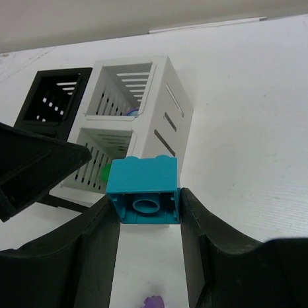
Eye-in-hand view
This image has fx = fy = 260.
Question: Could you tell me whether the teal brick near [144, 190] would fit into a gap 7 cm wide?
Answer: Yes

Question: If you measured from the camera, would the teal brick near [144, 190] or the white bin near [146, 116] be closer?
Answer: The teal brick

